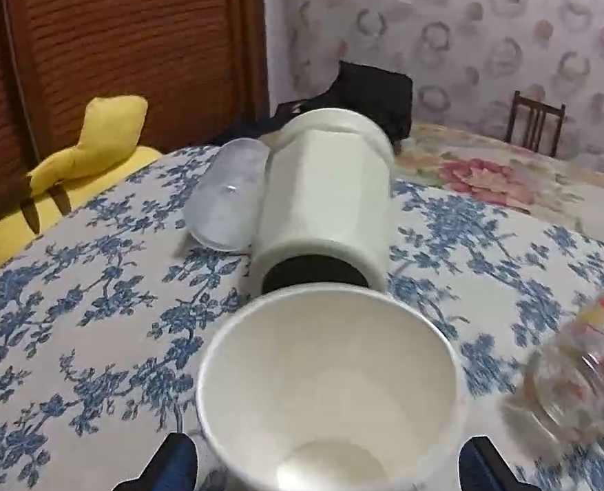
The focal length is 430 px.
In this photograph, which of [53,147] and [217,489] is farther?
[53,147]

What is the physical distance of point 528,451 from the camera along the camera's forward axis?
0.16 m

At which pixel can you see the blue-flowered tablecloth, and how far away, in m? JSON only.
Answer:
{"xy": [51, 367], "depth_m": 0.212}

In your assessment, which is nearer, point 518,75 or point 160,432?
point 160,432

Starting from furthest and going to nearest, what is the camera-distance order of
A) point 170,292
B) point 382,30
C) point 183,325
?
point 382,30 > point 170,292 > point 183,325

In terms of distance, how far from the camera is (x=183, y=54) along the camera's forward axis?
102.8cm

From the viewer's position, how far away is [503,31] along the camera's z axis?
1.58 metres

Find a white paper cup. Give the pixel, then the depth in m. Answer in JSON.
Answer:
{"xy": [330, 423], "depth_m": 0.138}

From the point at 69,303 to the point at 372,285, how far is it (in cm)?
20.4

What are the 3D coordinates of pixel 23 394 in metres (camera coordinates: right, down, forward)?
(-0.163, 0.077, 0.196)

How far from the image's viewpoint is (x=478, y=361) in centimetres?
20.5

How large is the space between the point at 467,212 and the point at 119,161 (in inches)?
22.06

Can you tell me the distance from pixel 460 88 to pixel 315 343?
2.00 meters

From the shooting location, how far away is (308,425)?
13.7 centimetres

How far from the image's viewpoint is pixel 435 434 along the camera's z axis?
10.5cm

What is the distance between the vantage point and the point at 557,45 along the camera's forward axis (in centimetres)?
147.8

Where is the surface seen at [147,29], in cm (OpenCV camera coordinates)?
(-37.5, -53.9, 89.2)

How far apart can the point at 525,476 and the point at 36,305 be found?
1.047 feet

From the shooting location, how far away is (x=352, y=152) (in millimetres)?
243
